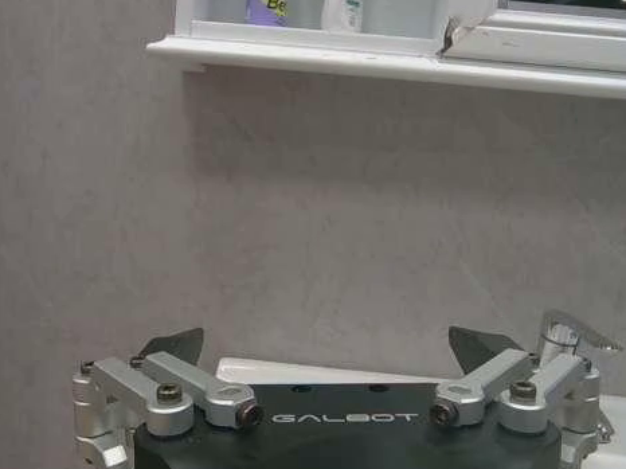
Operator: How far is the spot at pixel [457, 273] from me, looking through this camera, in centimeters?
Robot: 68.3 cm
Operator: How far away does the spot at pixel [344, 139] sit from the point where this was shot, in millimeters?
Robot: 656 mm
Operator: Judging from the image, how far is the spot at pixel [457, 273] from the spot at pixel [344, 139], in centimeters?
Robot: 22.4 cm
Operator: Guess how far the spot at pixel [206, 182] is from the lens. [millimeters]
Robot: 669 mm
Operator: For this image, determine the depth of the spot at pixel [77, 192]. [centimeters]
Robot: 67.7 cm
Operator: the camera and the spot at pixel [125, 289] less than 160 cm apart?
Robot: yes
